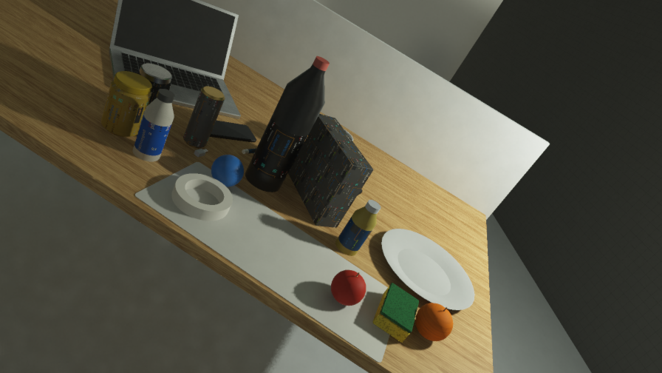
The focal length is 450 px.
> Which of the two, the plate located at (428, 269) or the laptop located at (176, 45), is further from the camera?
laptop
> The can located at (204, 117) — depth (meters)? Just the number.
0.97
> At what distance from the camera does the surface at (177, 136) appear (meters)? Just the number.
1.02
